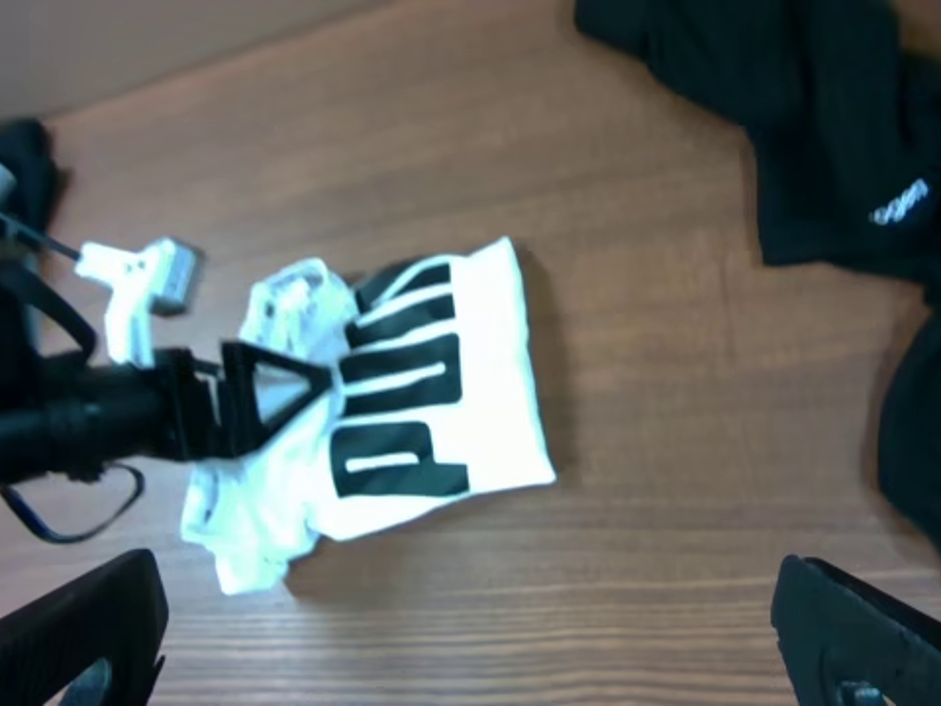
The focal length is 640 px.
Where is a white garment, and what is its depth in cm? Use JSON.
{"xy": [420, 438], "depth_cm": 38.7}
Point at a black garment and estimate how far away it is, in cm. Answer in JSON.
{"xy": [934, 189], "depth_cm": 33.2}
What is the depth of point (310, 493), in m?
0.402
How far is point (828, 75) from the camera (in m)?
0.366
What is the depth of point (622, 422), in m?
0.401
